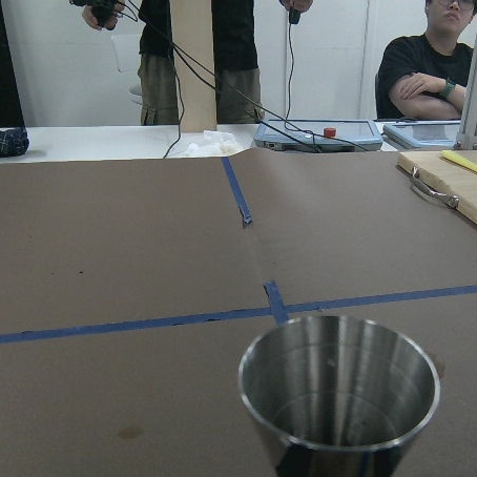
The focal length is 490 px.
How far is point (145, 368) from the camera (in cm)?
29.2
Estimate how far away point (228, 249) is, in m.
0.437
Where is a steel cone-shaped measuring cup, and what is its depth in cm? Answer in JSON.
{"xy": [339, 391], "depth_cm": 14.4}
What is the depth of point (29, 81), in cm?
221.5
